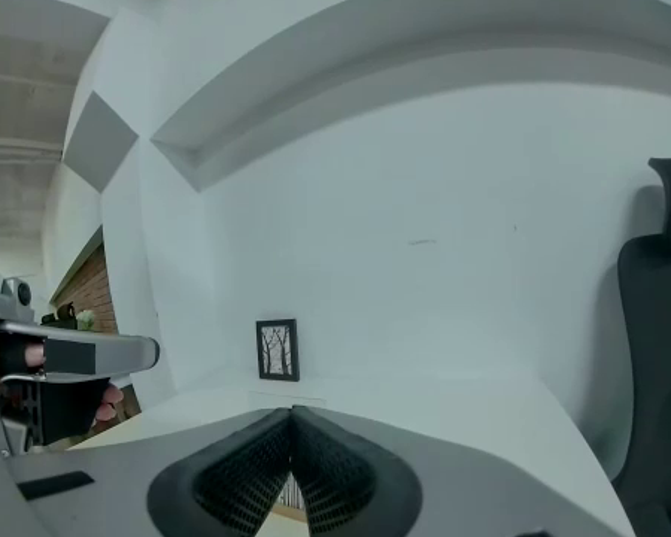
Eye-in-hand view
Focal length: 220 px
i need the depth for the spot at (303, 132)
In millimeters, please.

Roughly 495 millimeters from the viewpoint.

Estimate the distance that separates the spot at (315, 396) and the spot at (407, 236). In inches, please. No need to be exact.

15 inches

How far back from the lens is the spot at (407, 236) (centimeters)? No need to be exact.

It's 44 centimeters away.

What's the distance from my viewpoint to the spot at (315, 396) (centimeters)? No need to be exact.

The spot at (315, 396) sits about 43 centimeters away.

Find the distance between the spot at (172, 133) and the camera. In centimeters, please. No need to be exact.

It's roughly 50 centimeters from the lens.

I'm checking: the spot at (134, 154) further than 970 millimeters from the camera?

no

